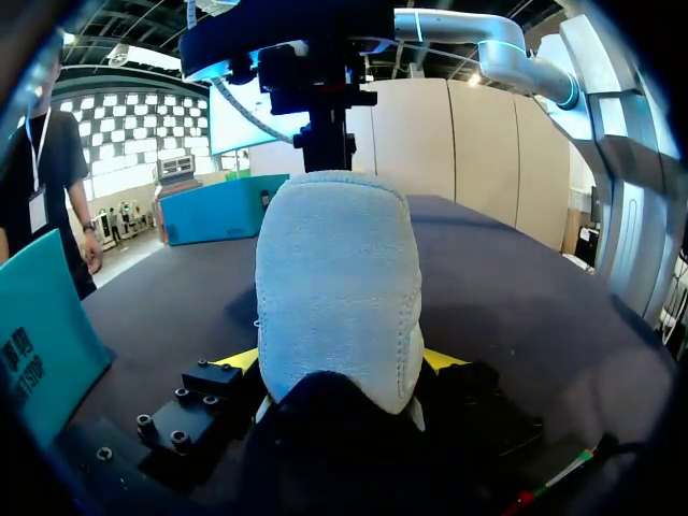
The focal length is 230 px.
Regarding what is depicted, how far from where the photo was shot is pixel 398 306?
0.284ft

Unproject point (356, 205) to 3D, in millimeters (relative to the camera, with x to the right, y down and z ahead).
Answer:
(6, -23, 89)

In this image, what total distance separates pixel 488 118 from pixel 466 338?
8.254 feet

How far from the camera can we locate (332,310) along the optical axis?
85mm

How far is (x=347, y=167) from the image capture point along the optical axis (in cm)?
17.6

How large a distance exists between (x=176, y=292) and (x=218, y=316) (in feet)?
0.388

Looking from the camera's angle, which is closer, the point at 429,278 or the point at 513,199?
the point at 429,278

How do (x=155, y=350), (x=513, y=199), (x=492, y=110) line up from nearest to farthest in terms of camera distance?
(x=155, y=350), (x=492, y=110), (x=513, y=199)

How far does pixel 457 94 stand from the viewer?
1.582 metres

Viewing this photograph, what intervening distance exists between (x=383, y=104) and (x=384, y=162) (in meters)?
0.631

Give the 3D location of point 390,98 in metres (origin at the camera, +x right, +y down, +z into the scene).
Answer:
(0.484, -1.647, 1.801)

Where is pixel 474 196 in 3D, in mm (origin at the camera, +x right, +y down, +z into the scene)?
(1378, -698, 2011)

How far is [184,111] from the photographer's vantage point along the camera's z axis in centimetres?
439.8

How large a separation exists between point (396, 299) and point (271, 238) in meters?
0.056

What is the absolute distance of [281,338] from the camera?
8.6cm

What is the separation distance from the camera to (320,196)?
89 mm

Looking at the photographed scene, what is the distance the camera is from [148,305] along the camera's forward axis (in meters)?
0.227

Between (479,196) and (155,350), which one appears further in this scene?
(479,196)

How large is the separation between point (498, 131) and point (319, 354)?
8.626ft

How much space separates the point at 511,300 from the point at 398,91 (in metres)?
2.371

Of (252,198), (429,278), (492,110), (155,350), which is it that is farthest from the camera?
(492,110)

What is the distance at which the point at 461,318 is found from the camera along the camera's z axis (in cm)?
18.2

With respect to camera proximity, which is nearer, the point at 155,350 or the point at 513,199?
the point at 155,350
